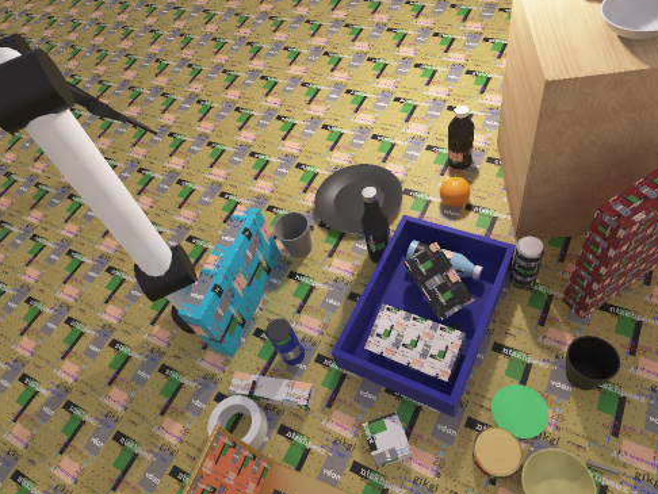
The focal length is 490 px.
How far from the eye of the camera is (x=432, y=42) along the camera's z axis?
1.655 metres

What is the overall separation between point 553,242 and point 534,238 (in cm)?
17.1

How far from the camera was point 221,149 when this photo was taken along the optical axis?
155.5 cm

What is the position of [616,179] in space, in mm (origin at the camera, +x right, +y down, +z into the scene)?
(567, -133, 985)

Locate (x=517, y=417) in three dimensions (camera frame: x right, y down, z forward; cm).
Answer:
(35.8, 32.4, 94.2)

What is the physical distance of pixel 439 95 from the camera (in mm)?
1502

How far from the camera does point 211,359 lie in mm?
1141

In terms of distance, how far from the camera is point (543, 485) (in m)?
0.872

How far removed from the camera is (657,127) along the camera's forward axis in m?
0.875

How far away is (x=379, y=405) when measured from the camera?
100.8cm

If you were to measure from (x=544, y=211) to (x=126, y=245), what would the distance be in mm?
873

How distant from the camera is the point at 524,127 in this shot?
0.990 metres

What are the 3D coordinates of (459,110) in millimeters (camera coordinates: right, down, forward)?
(314, -329, 1197)

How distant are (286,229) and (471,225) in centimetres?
45.8

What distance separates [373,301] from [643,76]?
0.647 m

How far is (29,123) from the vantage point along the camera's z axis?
753 mm
